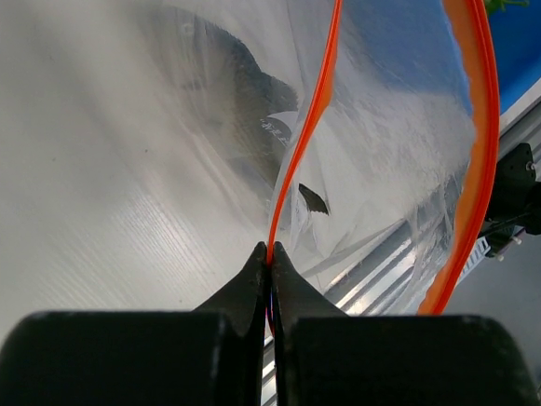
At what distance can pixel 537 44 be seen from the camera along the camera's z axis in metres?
0.332

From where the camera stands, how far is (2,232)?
0.893 ft

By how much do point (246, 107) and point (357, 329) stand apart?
0.325 meters

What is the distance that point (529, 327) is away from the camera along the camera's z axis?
2.143 ft

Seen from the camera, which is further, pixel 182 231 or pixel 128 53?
pixel 182 231

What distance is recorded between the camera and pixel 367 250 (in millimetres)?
448

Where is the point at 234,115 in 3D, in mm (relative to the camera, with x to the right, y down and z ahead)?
(-34, -81, 339)

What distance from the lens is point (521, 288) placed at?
61.7 centimetres

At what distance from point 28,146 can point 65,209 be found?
54mm

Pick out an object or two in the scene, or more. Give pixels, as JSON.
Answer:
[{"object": "orange-red zipper", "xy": [306, 138]}]

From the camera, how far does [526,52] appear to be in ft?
1.090

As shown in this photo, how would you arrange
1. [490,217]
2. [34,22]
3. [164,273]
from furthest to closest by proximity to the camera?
[490,217]
[164,273]
[34,22]

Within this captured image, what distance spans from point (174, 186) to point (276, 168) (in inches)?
4.01

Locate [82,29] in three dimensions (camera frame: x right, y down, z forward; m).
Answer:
(-0.141, -0.130, 0.273)

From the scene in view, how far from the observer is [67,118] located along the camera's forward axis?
279 millimetres

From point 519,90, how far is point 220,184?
11.03 inches

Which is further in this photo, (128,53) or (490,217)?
(490,217)

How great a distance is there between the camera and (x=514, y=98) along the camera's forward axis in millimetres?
321
